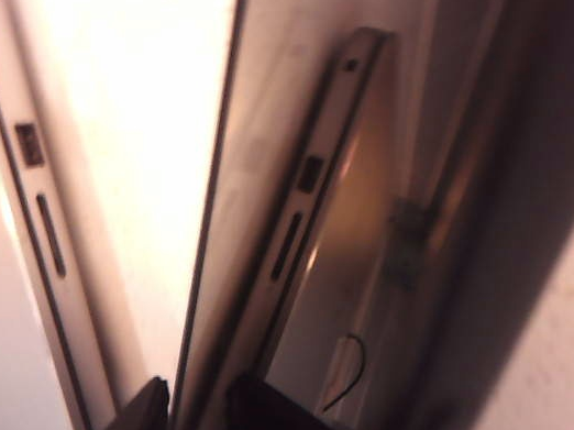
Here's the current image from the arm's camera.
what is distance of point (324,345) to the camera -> 4.3 in
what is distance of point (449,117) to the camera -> 3.6 in
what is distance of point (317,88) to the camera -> 4.1 in
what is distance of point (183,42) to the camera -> 4.5 in
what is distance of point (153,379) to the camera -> 3.7 in
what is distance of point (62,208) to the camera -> 6.0 in
